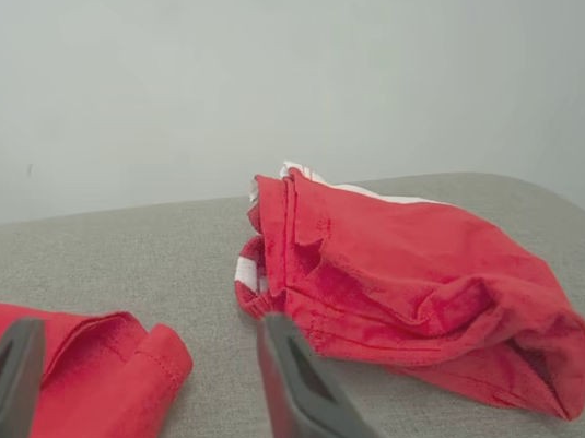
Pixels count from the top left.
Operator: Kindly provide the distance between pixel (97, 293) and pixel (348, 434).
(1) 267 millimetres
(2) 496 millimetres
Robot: 1
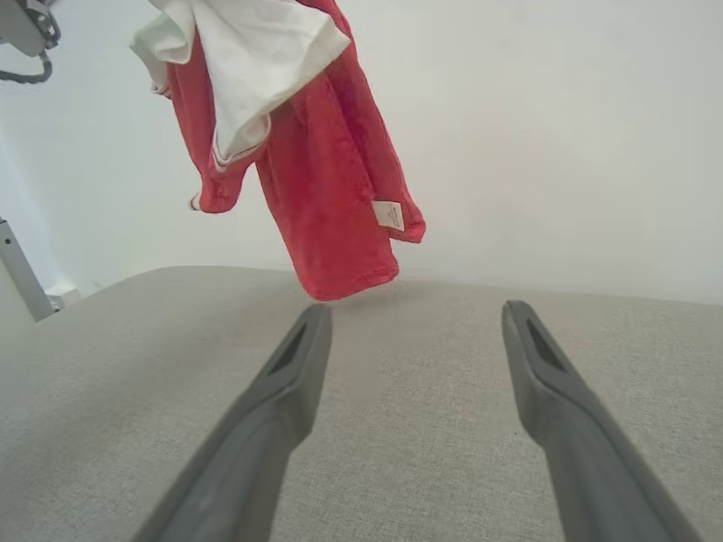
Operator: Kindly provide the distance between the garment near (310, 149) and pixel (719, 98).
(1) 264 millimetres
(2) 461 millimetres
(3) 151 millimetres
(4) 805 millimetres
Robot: 2
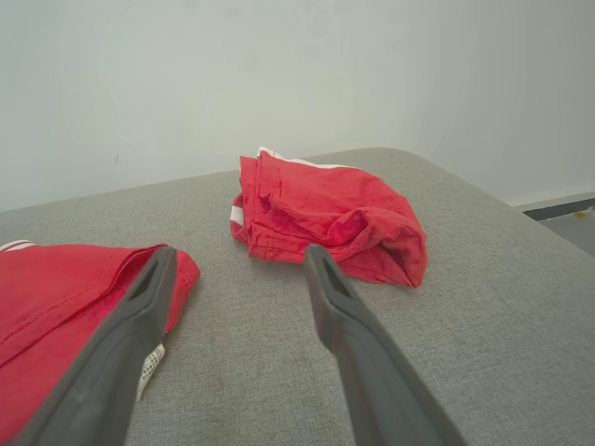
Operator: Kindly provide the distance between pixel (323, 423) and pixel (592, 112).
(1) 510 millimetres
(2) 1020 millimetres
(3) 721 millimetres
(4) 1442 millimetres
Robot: 2
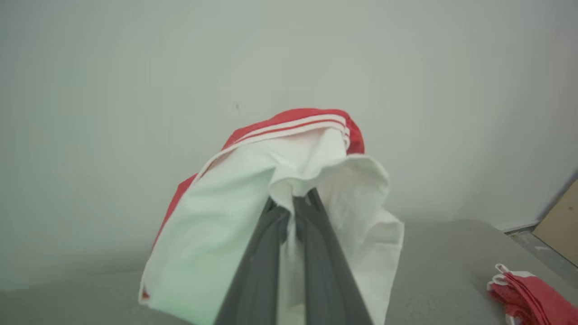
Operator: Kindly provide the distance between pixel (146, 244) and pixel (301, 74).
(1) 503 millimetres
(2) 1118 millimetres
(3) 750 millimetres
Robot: 1
